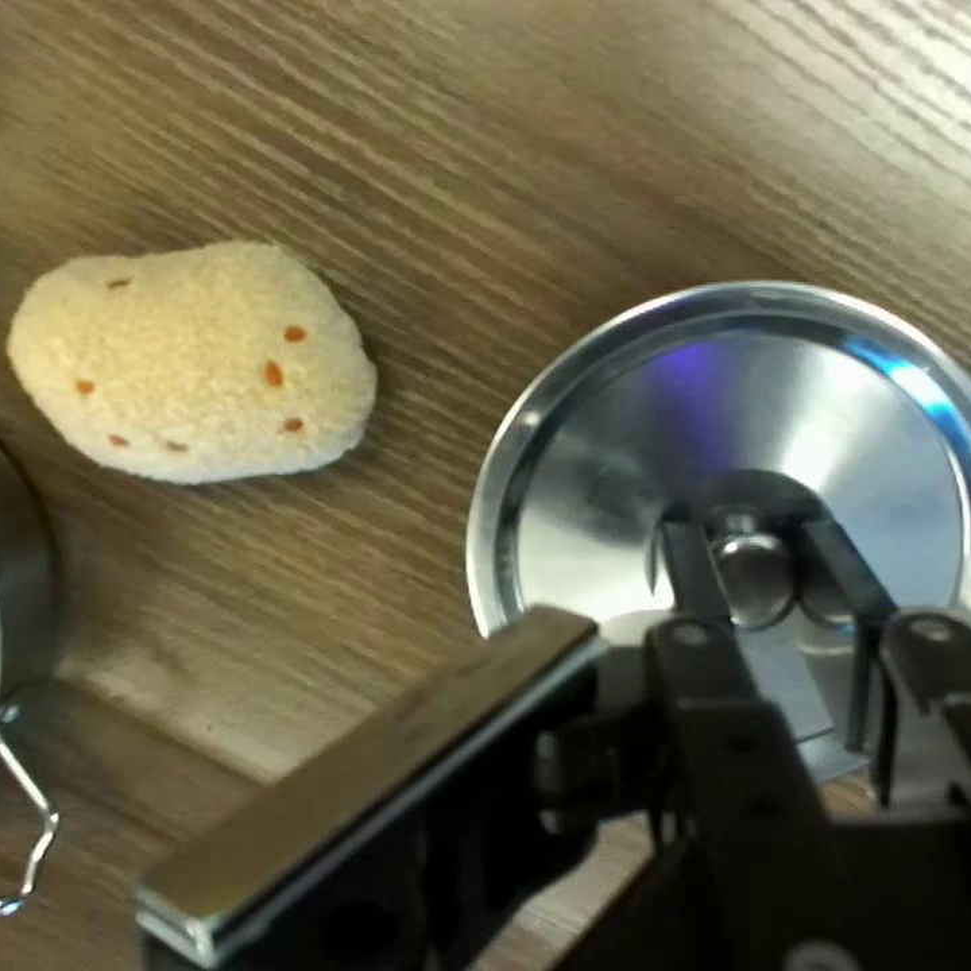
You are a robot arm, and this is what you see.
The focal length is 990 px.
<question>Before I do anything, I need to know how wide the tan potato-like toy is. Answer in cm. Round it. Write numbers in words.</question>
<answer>Four centimetres.</answer>
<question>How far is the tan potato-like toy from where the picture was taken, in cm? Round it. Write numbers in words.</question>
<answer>Sixteen centimetres.</answer>
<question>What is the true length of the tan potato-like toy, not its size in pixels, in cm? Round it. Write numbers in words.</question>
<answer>Six centimetres.</answer>
